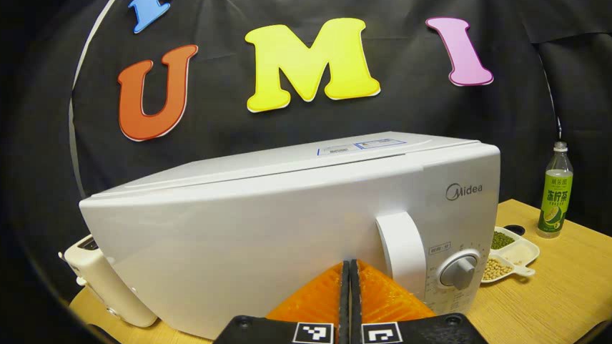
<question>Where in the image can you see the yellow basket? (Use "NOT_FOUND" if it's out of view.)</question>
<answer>NOT_FOUND</answer>
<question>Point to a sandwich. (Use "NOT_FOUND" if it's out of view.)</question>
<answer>NOT_FOUND</answer>
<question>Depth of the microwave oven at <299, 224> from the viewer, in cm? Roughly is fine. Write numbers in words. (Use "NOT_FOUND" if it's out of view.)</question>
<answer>Thirteen centimetres</answer>
